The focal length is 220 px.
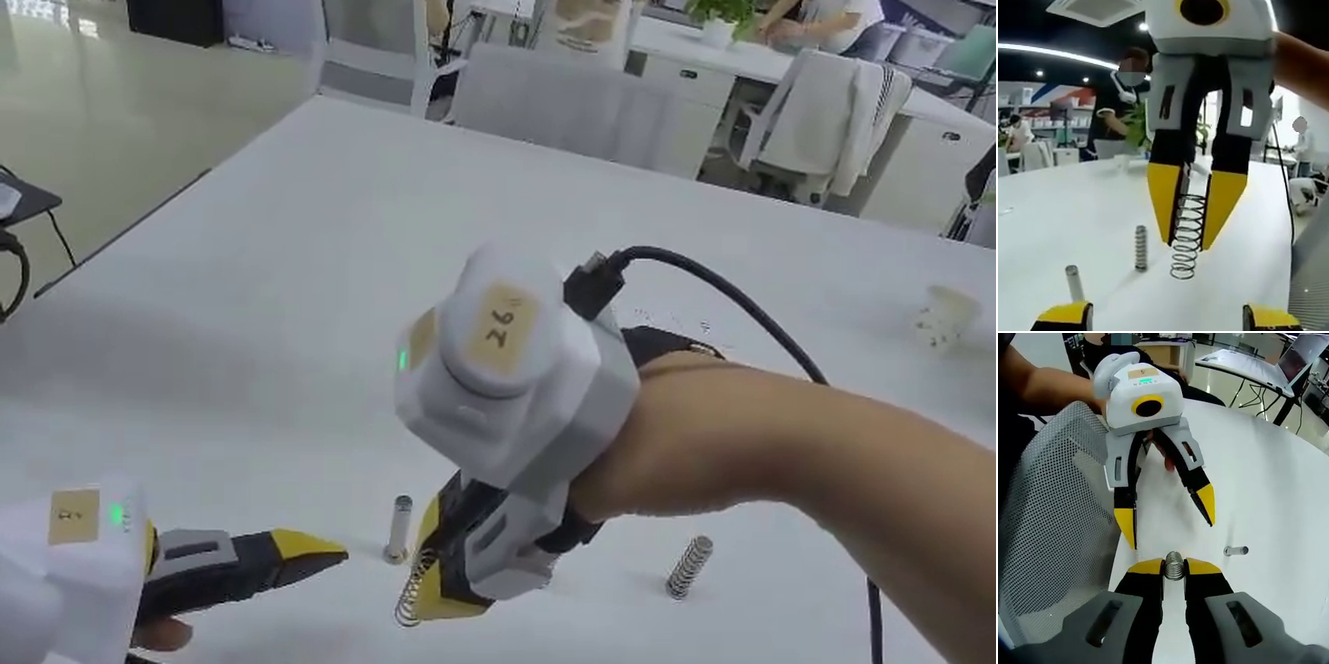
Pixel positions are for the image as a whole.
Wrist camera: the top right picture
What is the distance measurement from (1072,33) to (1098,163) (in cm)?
312.8

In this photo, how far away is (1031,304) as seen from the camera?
168mm

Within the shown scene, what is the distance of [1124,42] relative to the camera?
3.648m

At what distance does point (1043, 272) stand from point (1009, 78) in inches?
197.94

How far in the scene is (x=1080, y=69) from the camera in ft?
15.479

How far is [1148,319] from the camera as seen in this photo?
0.557 feet

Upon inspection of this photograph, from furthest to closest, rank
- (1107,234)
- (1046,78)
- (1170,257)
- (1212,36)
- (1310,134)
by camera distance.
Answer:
(1046,78), (1310,134), (1107,234), (1170,257), (1212,36)

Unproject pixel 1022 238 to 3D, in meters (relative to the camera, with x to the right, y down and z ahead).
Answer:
(-0.249, 0.115, 0.316)

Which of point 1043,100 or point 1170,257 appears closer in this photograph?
point 1170,257

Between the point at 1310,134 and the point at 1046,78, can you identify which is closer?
the point at 1310,134

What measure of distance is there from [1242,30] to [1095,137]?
61.92 inches

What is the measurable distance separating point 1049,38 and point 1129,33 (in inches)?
55.29

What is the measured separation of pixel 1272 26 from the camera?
0.101 meters

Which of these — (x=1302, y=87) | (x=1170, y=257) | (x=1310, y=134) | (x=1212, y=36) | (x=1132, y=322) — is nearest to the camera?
(x=1212, y=36)

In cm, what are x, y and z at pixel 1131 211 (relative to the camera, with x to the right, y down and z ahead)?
(-7.2, 10.1, 48.6)

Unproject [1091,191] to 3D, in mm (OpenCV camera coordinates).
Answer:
(-220, 73, 649)

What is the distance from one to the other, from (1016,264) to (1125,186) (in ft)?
1.602

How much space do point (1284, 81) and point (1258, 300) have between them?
25.9 cm

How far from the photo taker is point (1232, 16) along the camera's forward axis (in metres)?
0.099

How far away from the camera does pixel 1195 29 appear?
0.115 metres

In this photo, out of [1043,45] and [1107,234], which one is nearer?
[1107,234]

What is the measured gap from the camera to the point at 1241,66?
0.131 m

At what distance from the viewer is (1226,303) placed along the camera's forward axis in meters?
0.193
